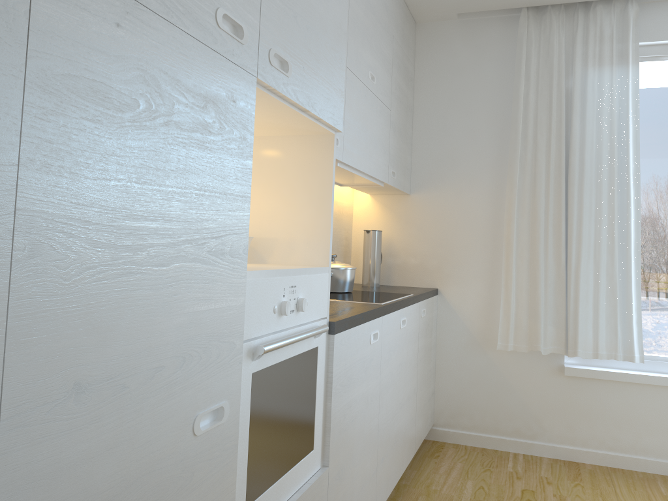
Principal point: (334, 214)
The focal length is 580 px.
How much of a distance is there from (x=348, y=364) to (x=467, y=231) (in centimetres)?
192

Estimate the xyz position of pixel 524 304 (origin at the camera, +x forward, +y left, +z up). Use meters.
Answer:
(3.44, -1.13, -0.54)

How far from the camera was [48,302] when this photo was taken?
2.44 ft

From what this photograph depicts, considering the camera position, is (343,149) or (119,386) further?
(343,149)

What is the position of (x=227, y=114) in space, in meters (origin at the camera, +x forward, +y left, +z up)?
(1.16, 0.21, 0.20)

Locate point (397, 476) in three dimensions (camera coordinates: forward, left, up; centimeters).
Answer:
(270, -30, -123)

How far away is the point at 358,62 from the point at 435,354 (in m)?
1.95

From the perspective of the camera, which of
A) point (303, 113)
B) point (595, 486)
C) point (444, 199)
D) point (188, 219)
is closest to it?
point (188, 219)

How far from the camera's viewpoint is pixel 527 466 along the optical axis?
3.25 meters

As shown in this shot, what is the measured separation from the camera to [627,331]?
10.6 ft

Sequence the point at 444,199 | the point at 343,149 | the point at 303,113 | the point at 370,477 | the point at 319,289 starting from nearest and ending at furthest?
the point at 303,113
the point at 319,289
the point at 370,477
the point at 343,149
the point at 444,199

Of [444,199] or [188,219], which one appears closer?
[188,219]

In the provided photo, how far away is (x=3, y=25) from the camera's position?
2.21 feet

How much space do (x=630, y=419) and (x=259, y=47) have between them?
3.13m

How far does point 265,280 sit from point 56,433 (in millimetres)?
669

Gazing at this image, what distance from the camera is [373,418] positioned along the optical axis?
2.27 metres

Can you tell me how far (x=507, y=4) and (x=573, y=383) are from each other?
2.30 meters

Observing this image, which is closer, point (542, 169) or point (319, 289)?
point (319, 289)

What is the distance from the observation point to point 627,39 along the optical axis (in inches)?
132

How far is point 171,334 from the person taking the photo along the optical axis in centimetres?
100

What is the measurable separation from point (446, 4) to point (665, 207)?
1775mm

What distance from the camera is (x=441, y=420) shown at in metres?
3.63

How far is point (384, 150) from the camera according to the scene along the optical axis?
124 inches
